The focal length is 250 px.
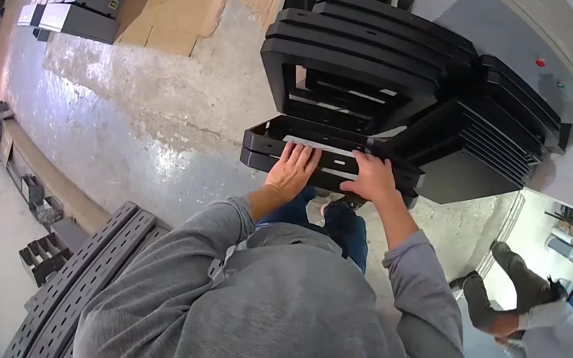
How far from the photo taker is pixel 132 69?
124.4cm

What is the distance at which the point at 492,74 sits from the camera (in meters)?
0.49

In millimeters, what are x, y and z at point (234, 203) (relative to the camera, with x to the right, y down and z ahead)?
(-95, 47, 443)

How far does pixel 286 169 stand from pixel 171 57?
1192mm

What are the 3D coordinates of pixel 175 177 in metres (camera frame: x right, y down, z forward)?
(-0.668, 0.005, 1.379)

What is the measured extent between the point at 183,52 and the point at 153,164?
0.70 m

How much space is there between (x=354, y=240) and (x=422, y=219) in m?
0.81

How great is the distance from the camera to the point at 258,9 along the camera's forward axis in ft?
3.65

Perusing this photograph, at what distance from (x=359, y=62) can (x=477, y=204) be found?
139.2 centimetres

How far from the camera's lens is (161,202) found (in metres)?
1.41

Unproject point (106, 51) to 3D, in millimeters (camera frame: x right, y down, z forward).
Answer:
(-1345, -858, 1249)

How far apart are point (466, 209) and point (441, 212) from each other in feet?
0.68

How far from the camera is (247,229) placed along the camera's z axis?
0.44 m

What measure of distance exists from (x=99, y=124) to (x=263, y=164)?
152.2 centimetres

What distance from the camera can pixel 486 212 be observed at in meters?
1.25

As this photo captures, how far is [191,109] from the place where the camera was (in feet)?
4.16

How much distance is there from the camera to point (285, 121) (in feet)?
4.03

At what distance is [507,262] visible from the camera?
118.3 centimetres
